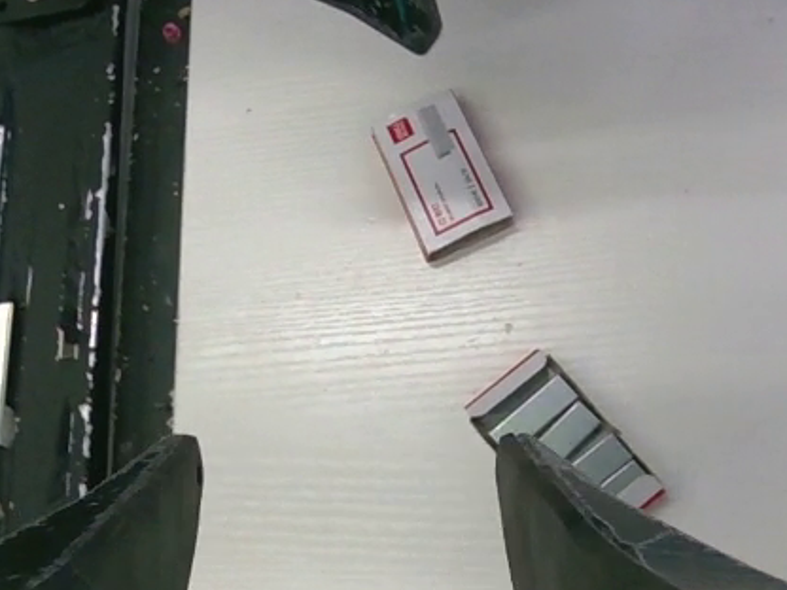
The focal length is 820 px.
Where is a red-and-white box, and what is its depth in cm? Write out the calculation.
Position in the image: (456, 207)
Edge pixels: (398, 193), (483, 156)
Span in pixels = sqrt((483 - 398)^2 + (193 - 156)^2) = 93 px
Actual span: about 3.9 cm
Distance from the camera = focal length * actual span / span in pixels = 820 * 3.9 / 93 = 34.4 cm
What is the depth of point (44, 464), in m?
0.38
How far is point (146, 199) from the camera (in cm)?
40.4
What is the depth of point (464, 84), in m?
0.37
